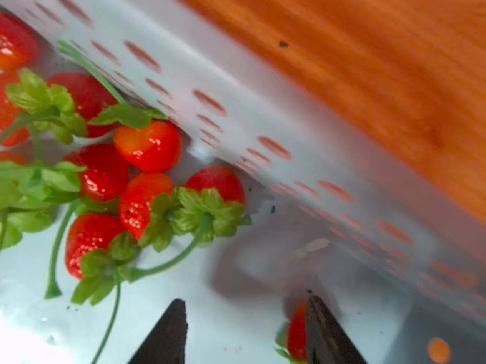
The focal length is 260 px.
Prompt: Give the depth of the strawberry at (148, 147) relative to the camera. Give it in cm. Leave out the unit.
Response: 10

